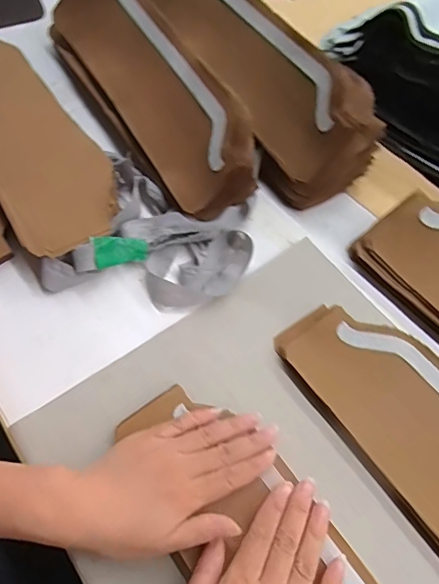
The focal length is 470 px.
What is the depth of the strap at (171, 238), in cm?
50.5
